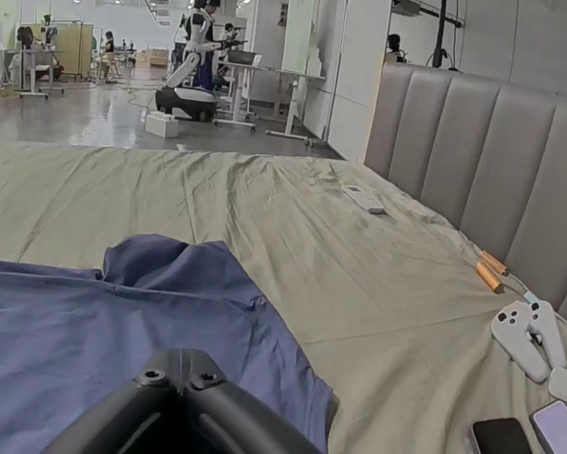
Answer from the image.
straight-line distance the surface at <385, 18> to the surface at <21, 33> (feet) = 18.7
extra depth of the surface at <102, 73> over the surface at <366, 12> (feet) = 10.3
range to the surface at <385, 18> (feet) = 7.9
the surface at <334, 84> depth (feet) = 11.5
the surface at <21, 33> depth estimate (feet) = 14.0
